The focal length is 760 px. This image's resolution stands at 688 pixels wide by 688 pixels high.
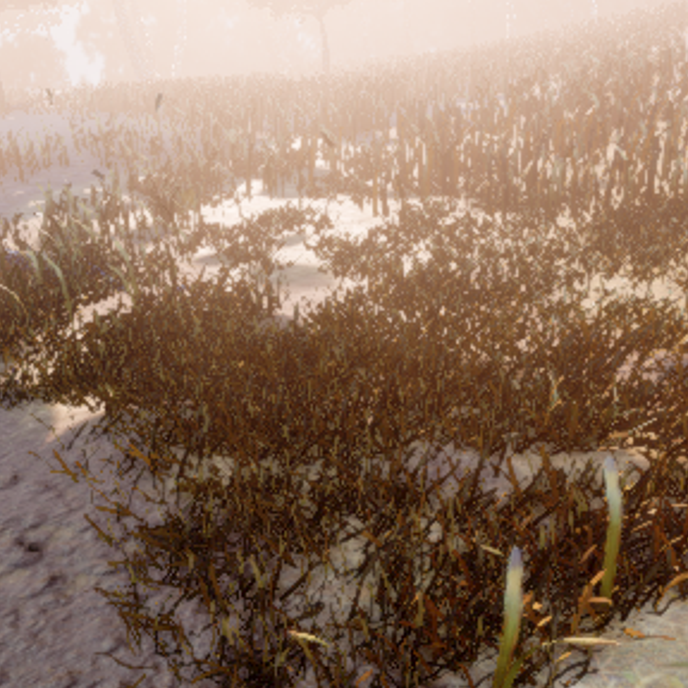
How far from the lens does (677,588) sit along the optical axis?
4.65m

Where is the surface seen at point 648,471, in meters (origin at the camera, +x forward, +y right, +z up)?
(5.70, 2.11, -0.95)

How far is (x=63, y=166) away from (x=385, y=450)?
20.7m

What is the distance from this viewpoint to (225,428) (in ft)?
21.2

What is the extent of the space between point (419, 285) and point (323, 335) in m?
2.44

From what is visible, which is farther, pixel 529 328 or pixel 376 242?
pixel 376 242

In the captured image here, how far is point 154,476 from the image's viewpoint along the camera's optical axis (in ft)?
20.4

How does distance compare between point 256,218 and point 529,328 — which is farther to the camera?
point 256,218

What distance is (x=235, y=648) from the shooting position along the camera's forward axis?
12.4 feet

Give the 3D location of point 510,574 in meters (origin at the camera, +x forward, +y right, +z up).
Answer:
(3.39, 0.72, -1.03)

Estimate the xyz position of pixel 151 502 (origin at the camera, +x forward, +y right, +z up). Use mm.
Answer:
(5965, -1570, -1292)

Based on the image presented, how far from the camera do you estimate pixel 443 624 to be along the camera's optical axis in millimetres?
4299

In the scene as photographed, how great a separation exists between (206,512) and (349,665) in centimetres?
210

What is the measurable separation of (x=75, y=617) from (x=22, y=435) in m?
3.49

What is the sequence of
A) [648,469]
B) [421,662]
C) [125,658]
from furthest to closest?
1. [648,469]
2. [125,658]
3. [421,662]

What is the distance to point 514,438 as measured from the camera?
6.14m

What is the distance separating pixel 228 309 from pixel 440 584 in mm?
6720

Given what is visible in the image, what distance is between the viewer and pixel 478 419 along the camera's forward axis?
706 centimetres

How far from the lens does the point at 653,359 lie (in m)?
8.55

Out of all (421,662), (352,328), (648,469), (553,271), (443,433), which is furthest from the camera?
(553,271)

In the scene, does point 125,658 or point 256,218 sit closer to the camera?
point 125,658

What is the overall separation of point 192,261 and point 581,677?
11.6 m

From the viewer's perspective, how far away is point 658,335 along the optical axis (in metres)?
8.63
